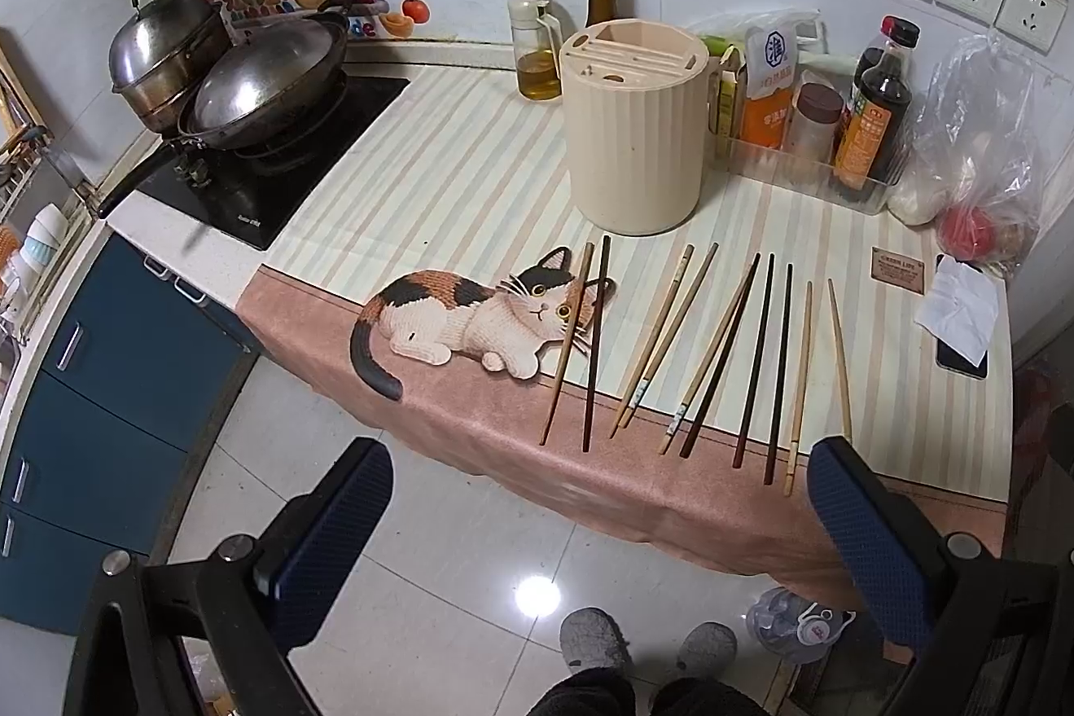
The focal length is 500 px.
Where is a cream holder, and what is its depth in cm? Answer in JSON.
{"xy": [636, 128], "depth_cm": 43.8}
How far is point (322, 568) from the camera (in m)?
0.075
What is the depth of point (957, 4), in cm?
40.8
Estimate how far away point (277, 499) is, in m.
1.160
